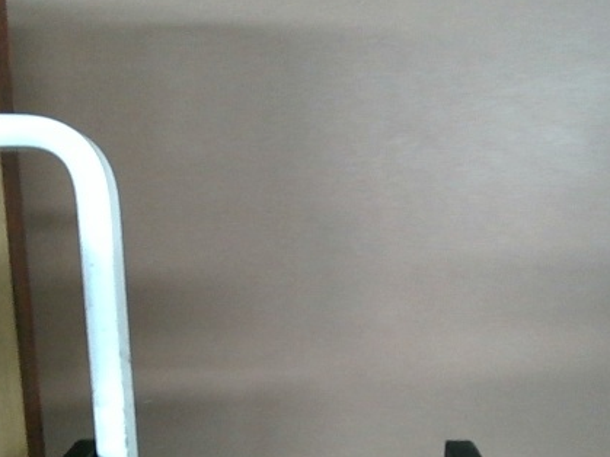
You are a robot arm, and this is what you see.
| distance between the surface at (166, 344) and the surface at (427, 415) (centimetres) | 14 |
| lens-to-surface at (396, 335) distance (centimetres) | 28 |
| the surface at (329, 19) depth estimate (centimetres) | 28 |
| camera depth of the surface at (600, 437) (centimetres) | 29 |
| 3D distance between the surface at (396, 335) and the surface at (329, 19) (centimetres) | 16 |
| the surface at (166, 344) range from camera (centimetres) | 28 |
